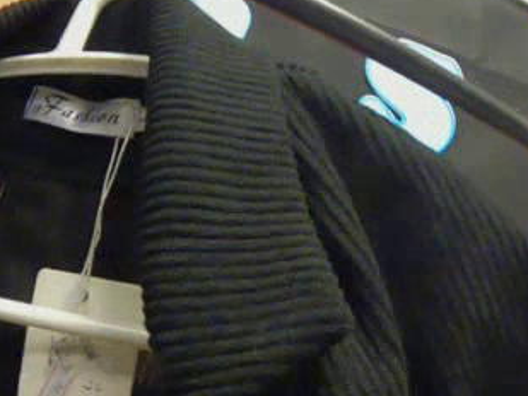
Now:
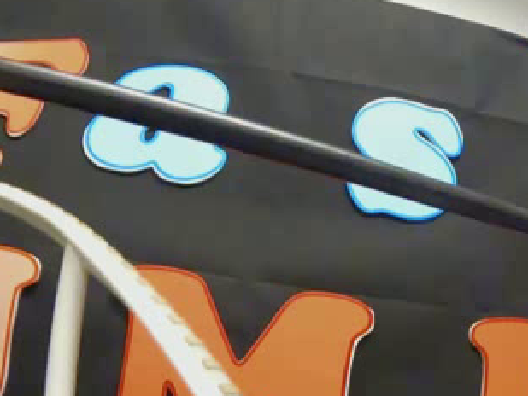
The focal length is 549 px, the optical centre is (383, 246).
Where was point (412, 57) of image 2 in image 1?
[425, 4]
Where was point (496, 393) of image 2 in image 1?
hidden
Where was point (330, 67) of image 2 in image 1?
[348, 3]
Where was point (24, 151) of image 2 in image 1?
hidden
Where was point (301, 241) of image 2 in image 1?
hidden
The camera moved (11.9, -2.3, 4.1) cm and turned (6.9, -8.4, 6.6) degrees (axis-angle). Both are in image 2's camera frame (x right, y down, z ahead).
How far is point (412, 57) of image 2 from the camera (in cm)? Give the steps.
Match in image 1: (425, 4)
Lens distortion: too large to triangulate
Estimated depth ≈ 95.8 cm
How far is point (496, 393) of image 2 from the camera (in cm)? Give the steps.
Match in image 1: hidden, so can't triangulate
Estimated depth ≈ 80.2 cm
